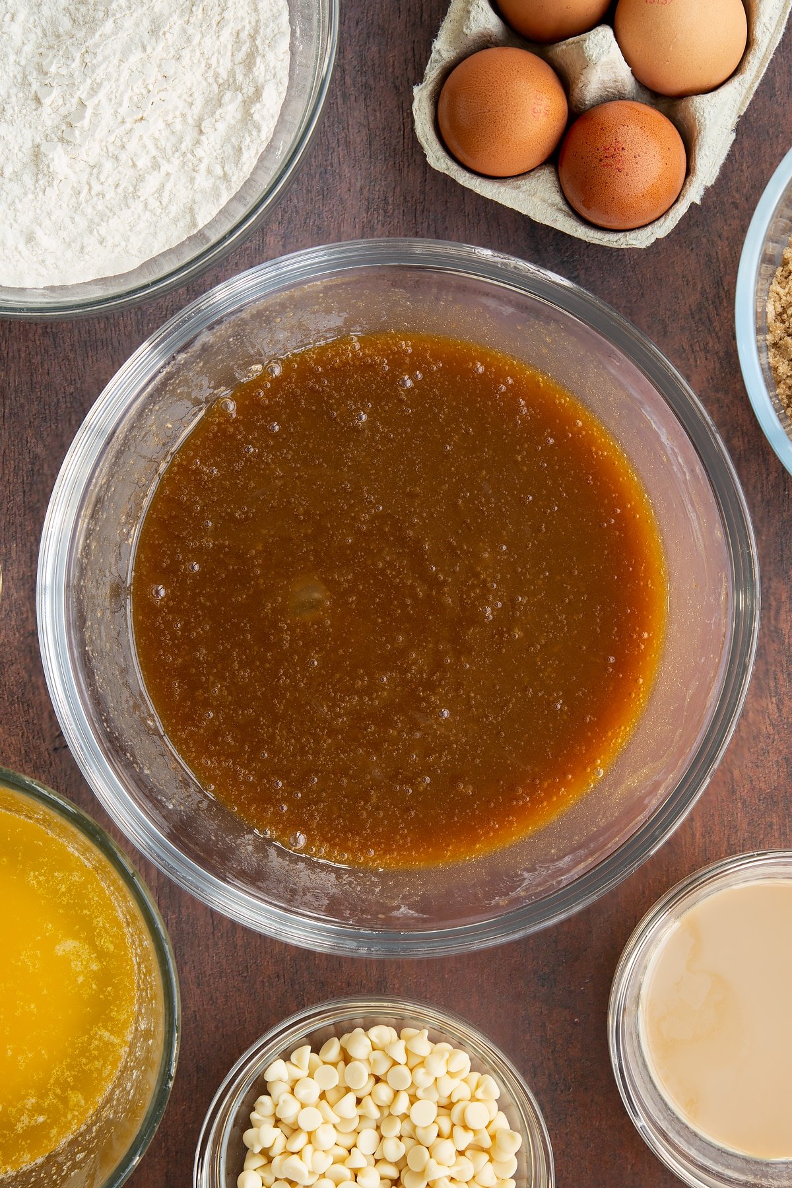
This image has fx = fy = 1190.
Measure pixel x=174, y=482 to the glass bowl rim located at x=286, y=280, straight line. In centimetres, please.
around 7.8 centimetres
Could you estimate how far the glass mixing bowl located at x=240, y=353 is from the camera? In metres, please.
around 0.409 metres
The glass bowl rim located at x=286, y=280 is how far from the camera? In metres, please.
around 0.401 metres
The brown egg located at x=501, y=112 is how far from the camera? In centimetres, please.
around 36.6 centimetres
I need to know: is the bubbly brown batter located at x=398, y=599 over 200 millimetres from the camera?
yes
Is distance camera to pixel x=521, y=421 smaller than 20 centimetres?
no
